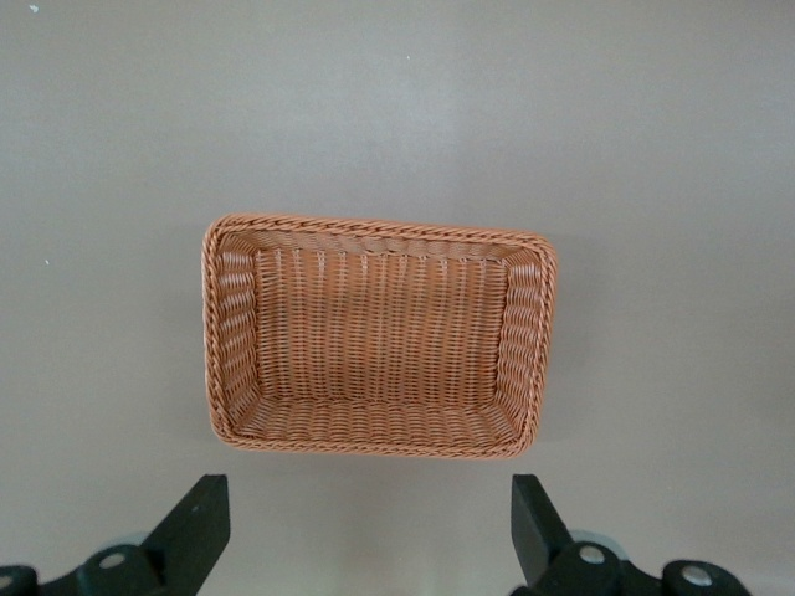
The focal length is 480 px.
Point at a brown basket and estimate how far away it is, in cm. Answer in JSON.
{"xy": [360, 335], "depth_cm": 53.6}
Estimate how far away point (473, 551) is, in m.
0.607
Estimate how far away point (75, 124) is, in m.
0.480
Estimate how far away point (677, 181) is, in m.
0.517
